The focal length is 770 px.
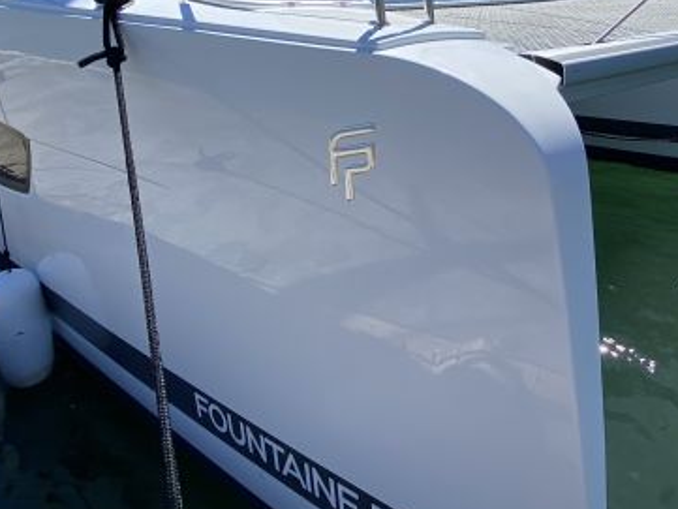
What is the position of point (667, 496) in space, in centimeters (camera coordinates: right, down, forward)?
(110, 79, 260)

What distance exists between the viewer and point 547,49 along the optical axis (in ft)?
6.44

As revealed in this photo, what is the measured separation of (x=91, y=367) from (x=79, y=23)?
5.21 feet

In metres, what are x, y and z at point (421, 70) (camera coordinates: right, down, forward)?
(0.16, -0.36, 1.44)

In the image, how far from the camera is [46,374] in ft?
11.6

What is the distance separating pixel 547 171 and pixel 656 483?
1.78m

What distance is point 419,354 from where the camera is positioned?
5.49 ft

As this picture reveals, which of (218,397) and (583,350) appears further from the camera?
(218,397)

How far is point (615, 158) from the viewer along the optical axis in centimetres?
588

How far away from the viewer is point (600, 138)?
5828 millimetres

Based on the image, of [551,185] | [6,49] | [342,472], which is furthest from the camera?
[6,49]

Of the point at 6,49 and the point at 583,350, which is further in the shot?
the point at 6,49

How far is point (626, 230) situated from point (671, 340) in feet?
4.49

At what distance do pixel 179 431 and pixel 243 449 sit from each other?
47 centimetres

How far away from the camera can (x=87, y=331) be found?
3.24 metres

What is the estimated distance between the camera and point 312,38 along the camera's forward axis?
1.67 meters

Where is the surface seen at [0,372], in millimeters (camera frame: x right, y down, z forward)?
(-1411, 467, 3555)

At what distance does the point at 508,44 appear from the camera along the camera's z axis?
2083 millimetres

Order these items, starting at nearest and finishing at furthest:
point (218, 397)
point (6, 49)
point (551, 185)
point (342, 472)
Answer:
point (551, 185), point (342, 472), point (218, 397), point (6, 49)

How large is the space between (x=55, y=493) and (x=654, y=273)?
302 cm

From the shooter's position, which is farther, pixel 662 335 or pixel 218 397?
pixel 662 335

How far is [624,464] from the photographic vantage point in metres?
2.75

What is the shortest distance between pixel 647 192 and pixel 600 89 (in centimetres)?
351
